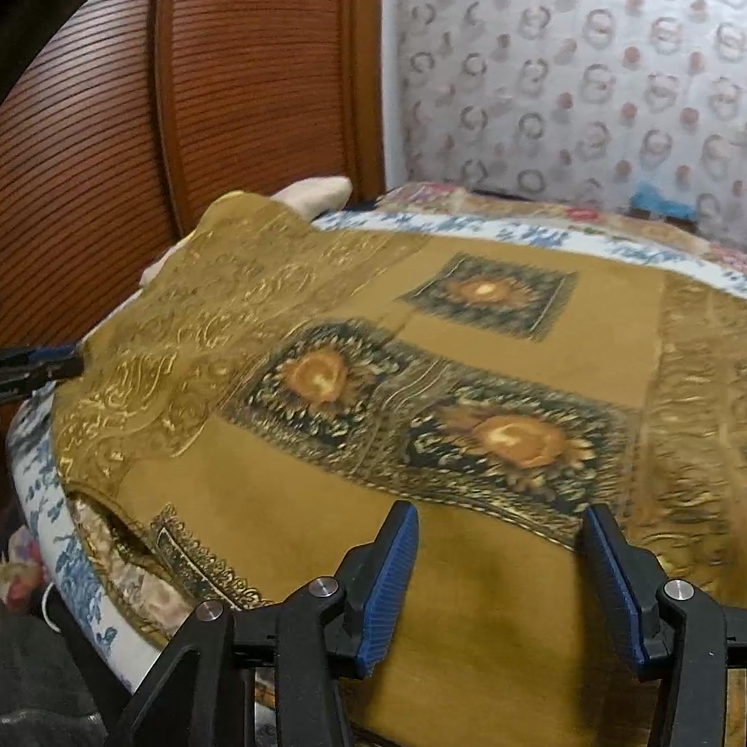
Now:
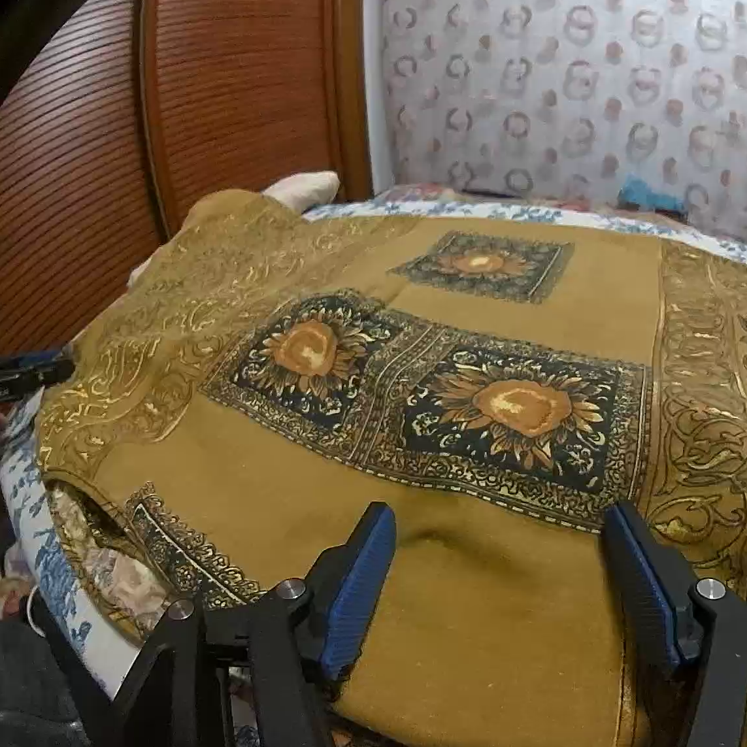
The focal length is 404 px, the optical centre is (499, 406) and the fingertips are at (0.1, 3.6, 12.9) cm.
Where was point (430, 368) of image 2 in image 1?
[435, 400]
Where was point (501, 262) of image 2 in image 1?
[507, 291]
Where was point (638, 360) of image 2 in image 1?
[630, 403]
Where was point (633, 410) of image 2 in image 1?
[622, 447]
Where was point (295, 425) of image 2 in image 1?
[303, 444]
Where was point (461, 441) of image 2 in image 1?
[460, 461]
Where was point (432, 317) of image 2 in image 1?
[438, 350]
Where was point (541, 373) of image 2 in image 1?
[538, 410]
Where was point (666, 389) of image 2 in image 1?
[653, 434]
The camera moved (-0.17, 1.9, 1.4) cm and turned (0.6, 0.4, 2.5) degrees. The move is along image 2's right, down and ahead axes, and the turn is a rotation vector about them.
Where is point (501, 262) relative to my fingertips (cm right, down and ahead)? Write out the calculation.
In image 1: (507, 291)
Lens distortion: too large to triangulate
Estimated depth ~ 25.8 cm
Right of the camera ~ 0.2 cm
Down from the camera ~ -9.6 cm
Offset = (right, down, depth) - fingertips = (0.2, -9.6, 25.8) - (0.1, 3.6, 12.9) = (0.1, -13.2, 12.9) cm
Would closing now pinch that exact spot? no
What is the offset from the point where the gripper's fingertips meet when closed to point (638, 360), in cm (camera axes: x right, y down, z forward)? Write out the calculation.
In image 1: (630, 403)
Lens distortion: small
Without the rotation = (630, 403) rotated by (-0.6, -0.4, -2.5) degrees = (627, 402)
Shift in y = 402 - 360 = 42 px
Pixels from centre = 402 - 406 = -4 px
Depth = (focal length * move down - pixels from centre * move ahead) / shift = (404 * 1.9 - (-4) * 1.4) / 42 = (767.6 - (-5.6)) / 42 = 773.2 / 42 = 18.4 cm
Right of the camera ~ 6.6 cm
Down from the camera ~ -2.2 cm
Offset = (right, down, depth) - fingertips = (6.6, -2.2, 18.4) - (0.1, 3.6, 12.9) = (6.5, -5.8, 5.5) cm
Would closing now pinch that exact spot? no
